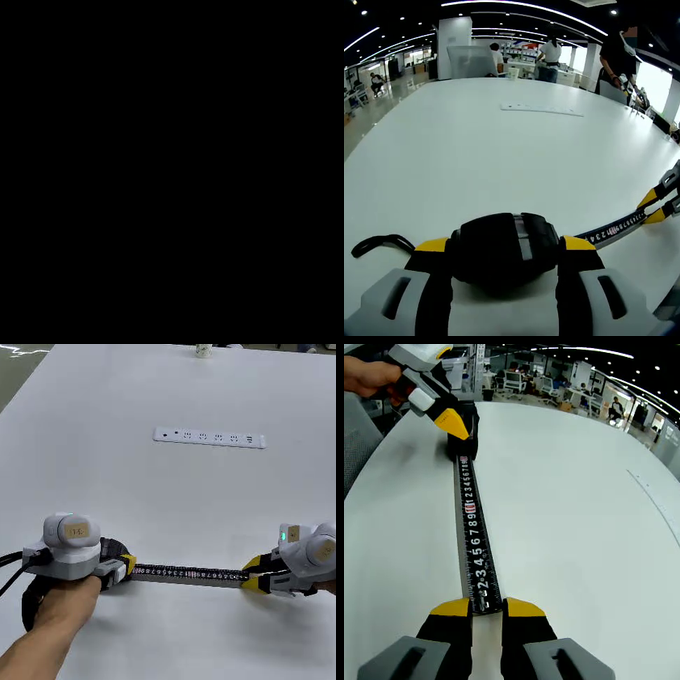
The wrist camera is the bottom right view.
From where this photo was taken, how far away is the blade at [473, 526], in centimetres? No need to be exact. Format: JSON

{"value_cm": 16}

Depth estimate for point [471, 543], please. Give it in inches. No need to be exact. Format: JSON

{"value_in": 6}

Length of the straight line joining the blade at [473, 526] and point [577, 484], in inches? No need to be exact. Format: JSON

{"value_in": 7}

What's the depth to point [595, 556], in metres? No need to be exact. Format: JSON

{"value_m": 0.17}

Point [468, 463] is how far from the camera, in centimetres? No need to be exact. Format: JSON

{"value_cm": 22}

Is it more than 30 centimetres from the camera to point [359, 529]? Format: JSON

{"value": false}

